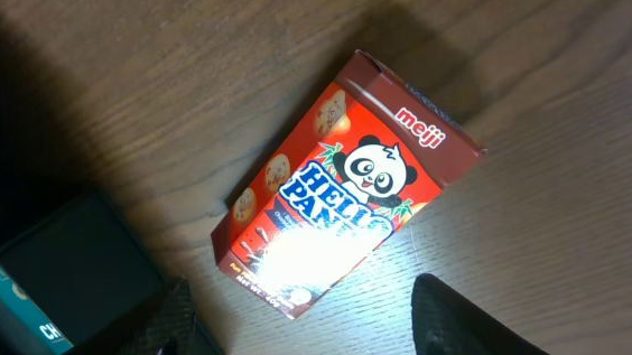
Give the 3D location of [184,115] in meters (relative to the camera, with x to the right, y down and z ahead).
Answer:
(-0.079, -0.037, 0.213)

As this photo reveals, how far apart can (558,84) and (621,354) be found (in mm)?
197

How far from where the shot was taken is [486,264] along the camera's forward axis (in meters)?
0.236

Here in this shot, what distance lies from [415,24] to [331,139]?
0.073m

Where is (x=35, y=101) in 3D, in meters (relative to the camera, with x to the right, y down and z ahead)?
(-0.177, -0.048, 0.218)

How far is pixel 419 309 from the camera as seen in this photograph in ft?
0.303

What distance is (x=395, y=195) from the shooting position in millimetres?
176

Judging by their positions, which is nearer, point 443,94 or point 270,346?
point 443,94

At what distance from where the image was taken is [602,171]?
0.667 feet

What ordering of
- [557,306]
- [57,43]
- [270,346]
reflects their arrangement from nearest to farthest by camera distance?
[57,43], [557,306], [270,346]

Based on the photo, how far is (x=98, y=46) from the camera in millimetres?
200

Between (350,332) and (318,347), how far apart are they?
0.101 ft

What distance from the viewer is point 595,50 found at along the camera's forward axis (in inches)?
7.03

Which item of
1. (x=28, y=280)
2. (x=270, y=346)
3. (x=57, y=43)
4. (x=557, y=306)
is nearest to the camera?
(x=28, y=280)

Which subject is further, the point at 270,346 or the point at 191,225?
the point at 270,346

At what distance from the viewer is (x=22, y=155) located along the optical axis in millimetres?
236

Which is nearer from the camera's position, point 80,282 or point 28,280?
point 28,280

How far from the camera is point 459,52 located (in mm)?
184

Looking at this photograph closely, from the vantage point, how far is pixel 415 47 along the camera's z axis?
18.5 cm

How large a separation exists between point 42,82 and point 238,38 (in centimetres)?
13.0

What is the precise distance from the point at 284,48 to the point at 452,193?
127mm

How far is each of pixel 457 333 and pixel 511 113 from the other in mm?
158

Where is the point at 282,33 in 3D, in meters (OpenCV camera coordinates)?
(-0.017, -0.076, 0.188)
